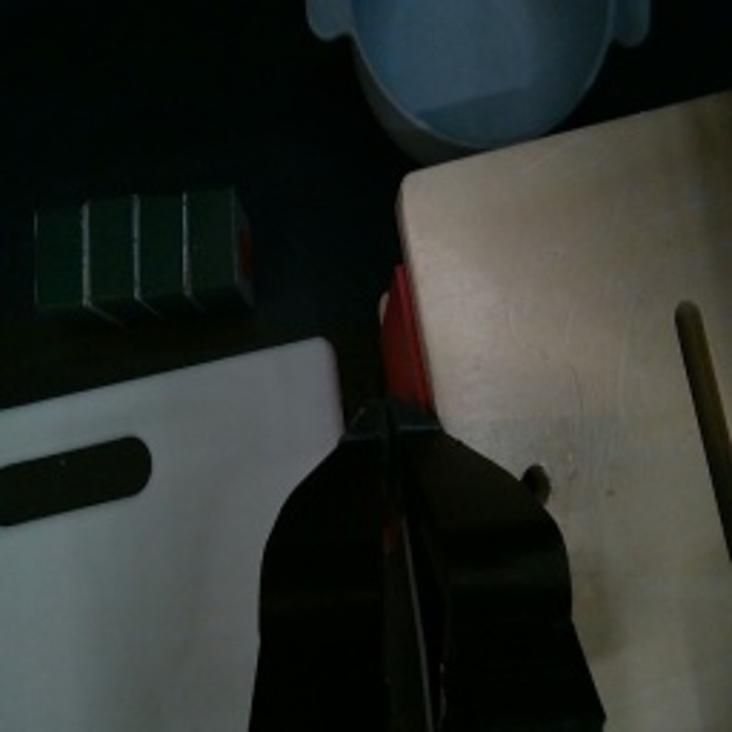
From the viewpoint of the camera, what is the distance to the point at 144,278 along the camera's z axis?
0.202 meters

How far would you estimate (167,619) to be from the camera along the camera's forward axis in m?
0.220

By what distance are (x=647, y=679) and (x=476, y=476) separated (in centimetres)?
7.7

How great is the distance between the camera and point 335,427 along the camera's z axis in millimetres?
232

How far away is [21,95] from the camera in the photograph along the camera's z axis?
249mm

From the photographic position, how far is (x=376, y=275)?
0.797 feet

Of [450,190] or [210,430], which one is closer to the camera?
[450,190]

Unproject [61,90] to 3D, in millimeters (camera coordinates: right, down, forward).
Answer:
(-173, -116, 251)

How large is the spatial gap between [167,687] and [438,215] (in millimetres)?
210

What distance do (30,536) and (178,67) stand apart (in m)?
0.204

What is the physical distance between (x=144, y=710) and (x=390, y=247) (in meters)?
0.213

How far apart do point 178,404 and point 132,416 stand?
0.079ft

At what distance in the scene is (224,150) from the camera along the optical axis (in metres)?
0.248

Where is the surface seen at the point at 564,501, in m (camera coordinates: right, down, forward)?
(0.055, 0.029, 0.125)

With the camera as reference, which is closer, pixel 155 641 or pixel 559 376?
pixel 559 376

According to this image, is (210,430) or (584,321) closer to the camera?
(584,321)

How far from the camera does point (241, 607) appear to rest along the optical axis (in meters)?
0.222

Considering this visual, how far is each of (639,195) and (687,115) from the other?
0.026 metres

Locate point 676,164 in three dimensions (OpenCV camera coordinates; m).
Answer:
(0.094, -0.046, 0.136)

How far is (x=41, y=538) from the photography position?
22.3 centimetres

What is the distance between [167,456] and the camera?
22.9 cm
